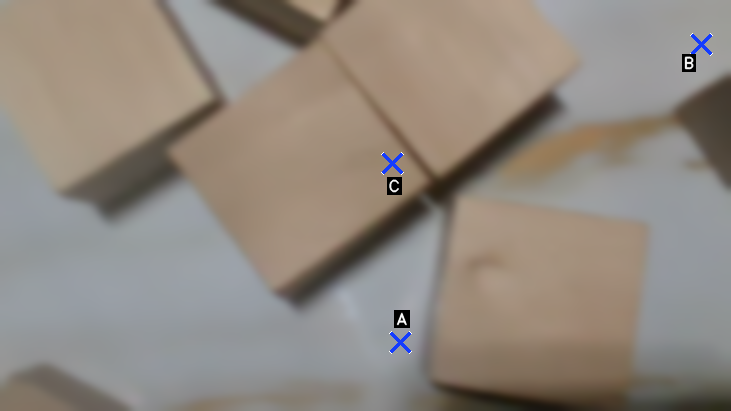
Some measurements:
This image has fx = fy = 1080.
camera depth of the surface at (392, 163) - 28 cm
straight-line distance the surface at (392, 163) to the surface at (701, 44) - 11 cm
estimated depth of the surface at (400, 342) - 32 cm
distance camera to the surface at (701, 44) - 33 cm
